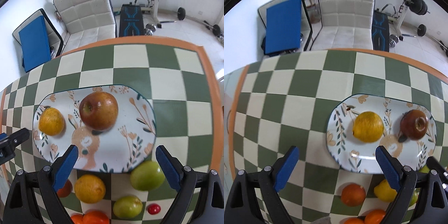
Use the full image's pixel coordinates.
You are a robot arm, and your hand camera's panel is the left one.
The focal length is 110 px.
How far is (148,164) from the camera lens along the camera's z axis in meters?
0.149

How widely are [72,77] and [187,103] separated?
27.2 centimetres

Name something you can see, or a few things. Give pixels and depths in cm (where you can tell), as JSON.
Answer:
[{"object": "floral plate", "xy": [140, 120], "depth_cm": 18.5}, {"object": "lemon", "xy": [89, 188], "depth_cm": 14.4}, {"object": "small red fruit", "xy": [154, 209]}, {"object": "red apple", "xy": [98, 110], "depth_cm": 14.7}, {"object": "yellow-orange citrus", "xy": [51, 121], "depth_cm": 17.2}]

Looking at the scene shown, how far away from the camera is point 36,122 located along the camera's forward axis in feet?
0.711

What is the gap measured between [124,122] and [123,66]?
12.5 centimetres

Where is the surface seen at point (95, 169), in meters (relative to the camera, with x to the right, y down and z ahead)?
(-0.030, 0.103, 0.172)

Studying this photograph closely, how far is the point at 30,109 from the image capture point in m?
0.258

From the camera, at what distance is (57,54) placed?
2.286 feet

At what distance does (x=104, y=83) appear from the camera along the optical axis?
0.223 m

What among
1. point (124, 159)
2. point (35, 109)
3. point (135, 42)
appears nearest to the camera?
point (124, 159)

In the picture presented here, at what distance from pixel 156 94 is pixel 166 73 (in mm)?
58

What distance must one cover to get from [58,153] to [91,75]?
0.634 ft

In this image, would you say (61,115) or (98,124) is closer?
(98,124)

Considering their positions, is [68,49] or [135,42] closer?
[135,42]

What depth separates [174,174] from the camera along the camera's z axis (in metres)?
0.063

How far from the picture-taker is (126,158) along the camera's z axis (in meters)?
0.176

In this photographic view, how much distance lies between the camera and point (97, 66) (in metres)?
0.234

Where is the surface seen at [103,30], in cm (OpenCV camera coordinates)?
(-7.6, -62.5, 63.6)
